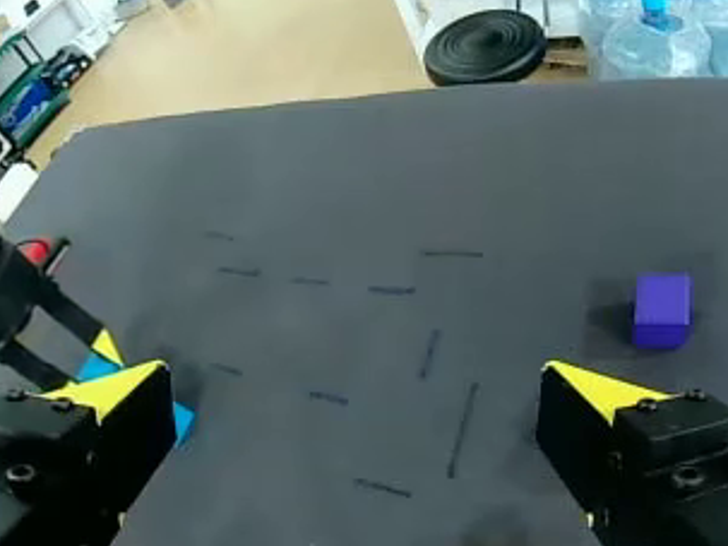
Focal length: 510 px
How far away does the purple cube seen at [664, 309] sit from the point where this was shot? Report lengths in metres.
0.233

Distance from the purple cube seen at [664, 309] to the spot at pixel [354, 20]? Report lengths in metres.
2.315

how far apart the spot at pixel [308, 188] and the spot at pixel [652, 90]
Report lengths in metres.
0.308

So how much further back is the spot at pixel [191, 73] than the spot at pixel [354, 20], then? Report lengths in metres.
0.401

